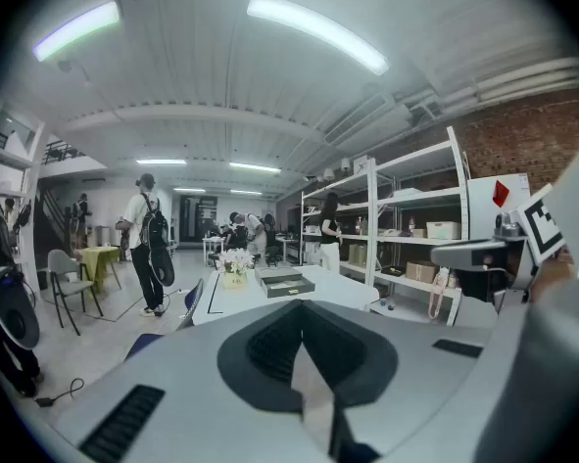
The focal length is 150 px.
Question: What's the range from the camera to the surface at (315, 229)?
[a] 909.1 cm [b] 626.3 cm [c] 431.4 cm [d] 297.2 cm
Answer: [d] 297.2 cm

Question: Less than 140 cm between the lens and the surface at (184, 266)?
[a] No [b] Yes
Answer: [a] No

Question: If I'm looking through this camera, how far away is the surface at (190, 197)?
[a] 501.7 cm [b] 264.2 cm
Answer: [a] 501.7 cm

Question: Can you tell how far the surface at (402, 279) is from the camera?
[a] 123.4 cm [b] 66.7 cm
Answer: [a] 123.4 cm

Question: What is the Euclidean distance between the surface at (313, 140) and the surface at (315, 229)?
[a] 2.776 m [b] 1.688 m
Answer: [b] 1.688 m

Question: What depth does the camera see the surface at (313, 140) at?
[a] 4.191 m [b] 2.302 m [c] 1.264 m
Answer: [b] 2.302 m

